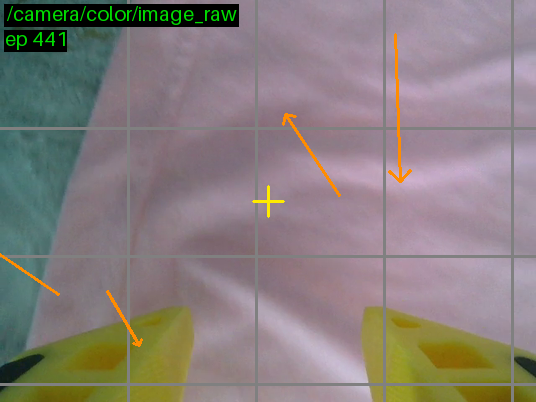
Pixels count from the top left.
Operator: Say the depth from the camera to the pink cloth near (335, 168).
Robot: About 13 cm
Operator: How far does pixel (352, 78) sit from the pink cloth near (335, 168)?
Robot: About 4 cm
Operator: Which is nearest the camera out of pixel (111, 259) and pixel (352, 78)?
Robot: Pixel (111, 259)
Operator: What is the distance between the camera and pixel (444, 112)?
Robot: About 14 cm
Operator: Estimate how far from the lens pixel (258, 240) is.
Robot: About 12 cm
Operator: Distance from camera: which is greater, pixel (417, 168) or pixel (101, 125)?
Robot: Pixel (417, 168)
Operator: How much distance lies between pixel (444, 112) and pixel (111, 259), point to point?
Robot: About 14 cm
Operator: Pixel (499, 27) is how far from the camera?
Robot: About 15 cm
